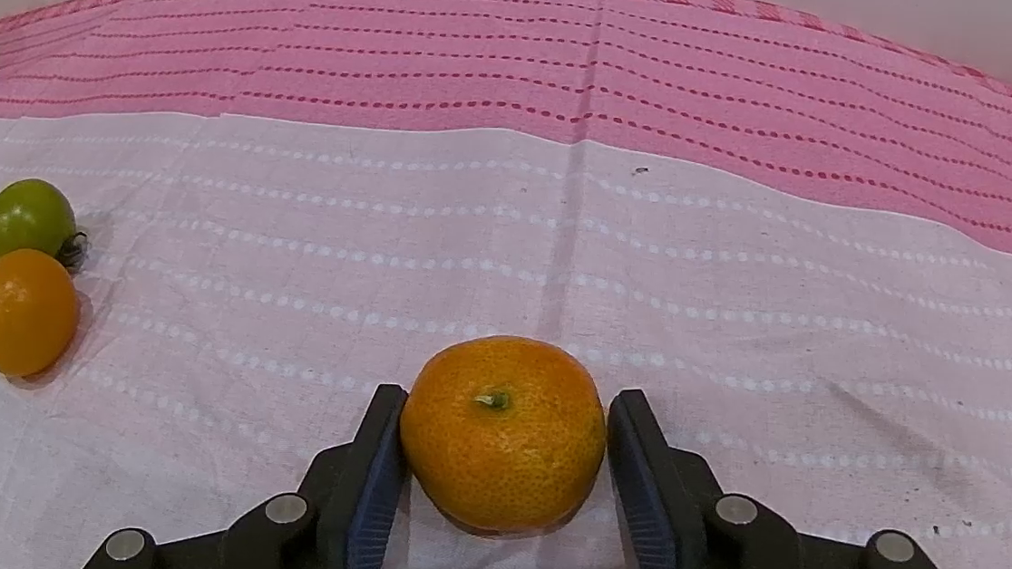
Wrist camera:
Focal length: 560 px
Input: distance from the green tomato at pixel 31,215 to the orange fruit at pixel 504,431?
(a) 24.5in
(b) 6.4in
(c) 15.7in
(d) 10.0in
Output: (b) 6.4in
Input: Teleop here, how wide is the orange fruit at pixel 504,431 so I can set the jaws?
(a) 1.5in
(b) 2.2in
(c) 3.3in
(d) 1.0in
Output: (a) 1.5in
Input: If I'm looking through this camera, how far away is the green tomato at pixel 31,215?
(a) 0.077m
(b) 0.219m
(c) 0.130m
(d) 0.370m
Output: (c) 0.130m
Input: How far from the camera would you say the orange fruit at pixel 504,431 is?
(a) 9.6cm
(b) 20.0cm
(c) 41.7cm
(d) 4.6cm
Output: (a) 9.6cm
